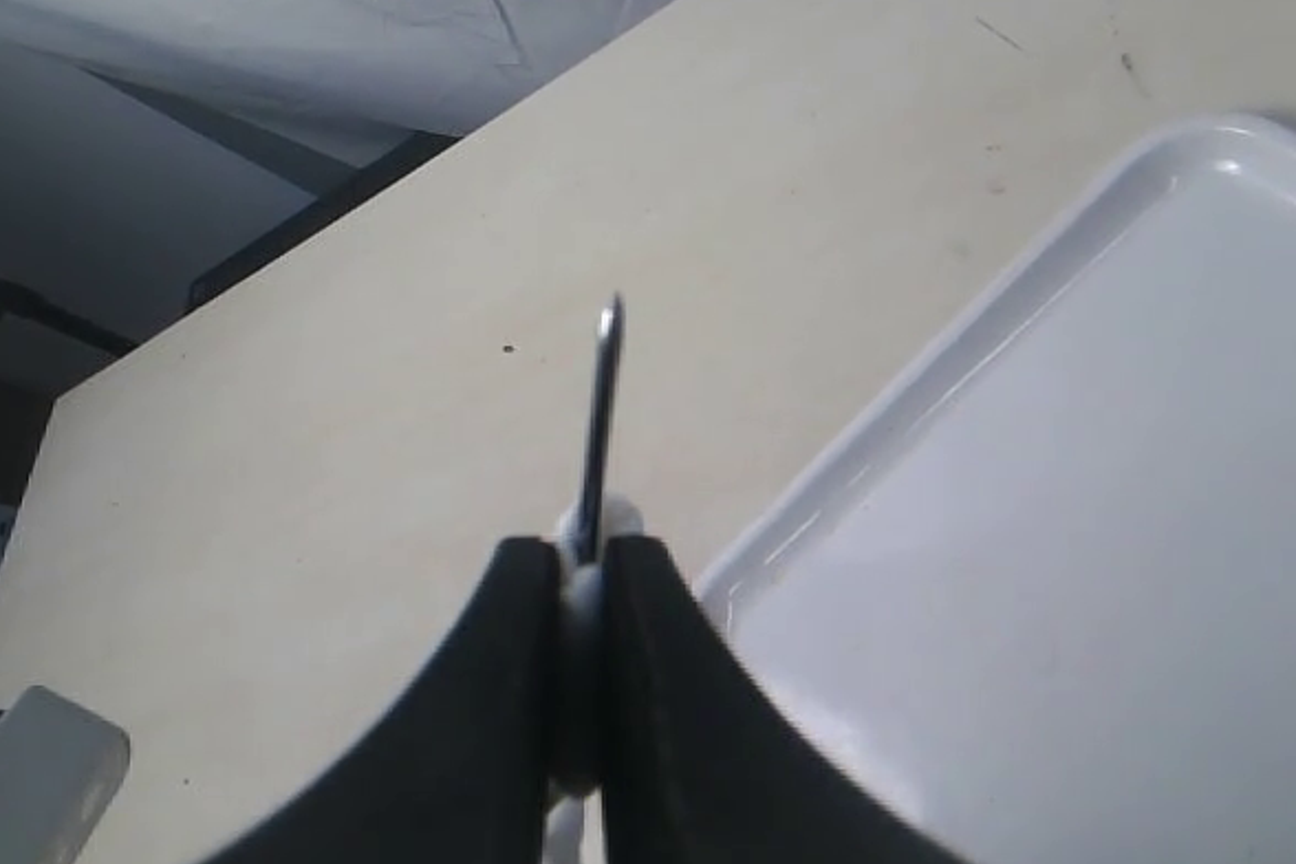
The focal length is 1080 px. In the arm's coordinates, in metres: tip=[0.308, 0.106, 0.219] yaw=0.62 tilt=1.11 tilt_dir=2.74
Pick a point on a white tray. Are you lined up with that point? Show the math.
White tray: pixel (1019, 598)
Going straight down, the gripper lands at: (1269, 805)
Error right in the picture: about -0.052 m
Error up in the picture: about 0.061 m
Picture right, in the arm's axes = (cos(yaw), sin(yaw)) = (cos(0.62), sin(0.62)) = (0.814, 0.581)
Picture up, in the arm's axes = (-sin(yaw), cos(yaw)) = (-0.581, 0.814)
Move = error right * picture right + error up * picture up = -0.052 * (0.814, 0.581) + 0.061 * (-0.581, 0.814) = (-0.078, 0.019) m
Goal = tip + move = (0.308, 0.106) + (-0.078, 0.019) = (0.230, 0.125) m
Length of the move = sqrt((-0.078)^2 + 0.019^2) = 0.080 m
Lined up (within 0.02 m)? 0.080 >= 0.02, so no
